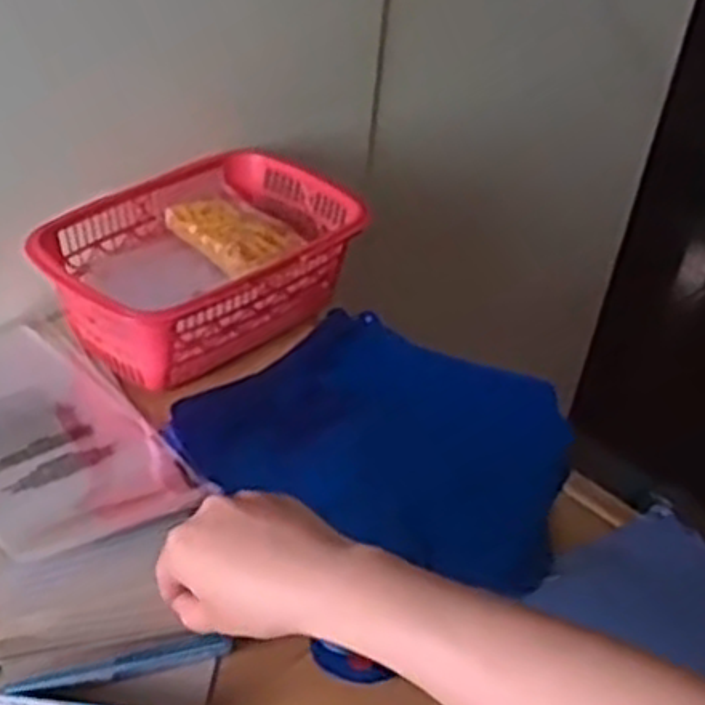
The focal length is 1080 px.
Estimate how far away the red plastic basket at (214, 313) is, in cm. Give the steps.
Opposite edges: (73, 333), (351, 194)
Physical size: about 21.5 cm
Apparent size = sqrt((351 - 73)^2 + (333 - 194)^2) = 311 px
Depth = focal length * physical size / apparent size = 1080 * 21.5 / 311 = 74.7 cm
